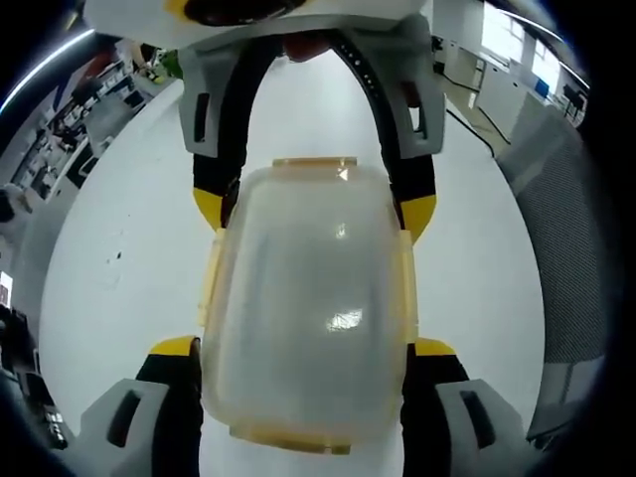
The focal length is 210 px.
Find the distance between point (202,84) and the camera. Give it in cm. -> Approximately 7.0cm.
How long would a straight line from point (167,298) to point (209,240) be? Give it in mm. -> About 84mm.
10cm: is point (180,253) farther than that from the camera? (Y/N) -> Y
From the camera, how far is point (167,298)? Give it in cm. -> Somewhere near 18.8cm.
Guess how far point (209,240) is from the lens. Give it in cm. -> 21.4cm.
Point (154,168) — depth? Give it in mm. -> Point (154,168) sits about 314mm away.
